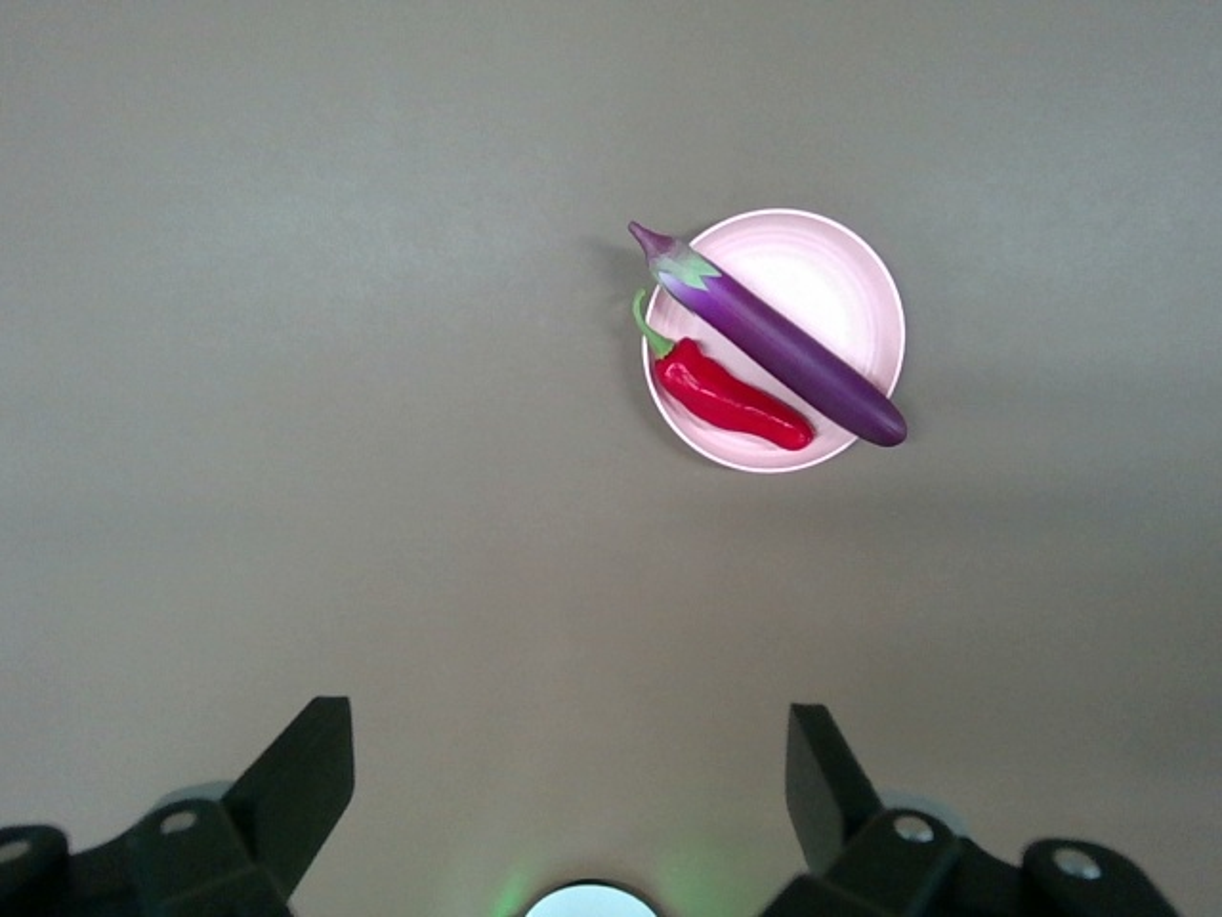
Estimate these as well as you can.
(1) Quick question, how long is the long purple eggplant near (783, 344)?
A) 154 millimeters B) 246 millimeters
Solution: B) 246 millimeters
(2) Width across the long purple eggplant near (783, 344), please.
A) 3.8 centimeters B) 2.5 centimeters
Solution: A) 3.8 centimeters
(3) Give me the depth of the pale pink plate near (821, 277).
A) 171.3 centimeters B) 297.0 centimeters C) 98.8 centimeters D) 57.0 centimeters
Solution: D) 57.0 centimeters
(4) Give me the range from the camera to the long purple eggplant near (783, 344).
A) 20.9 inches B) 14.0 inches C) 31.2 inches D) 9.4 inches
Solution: A) 20.9 inches
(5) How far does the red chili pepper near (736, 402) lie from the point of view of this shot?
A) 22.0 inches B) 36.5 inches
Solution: A) 22.0 inches
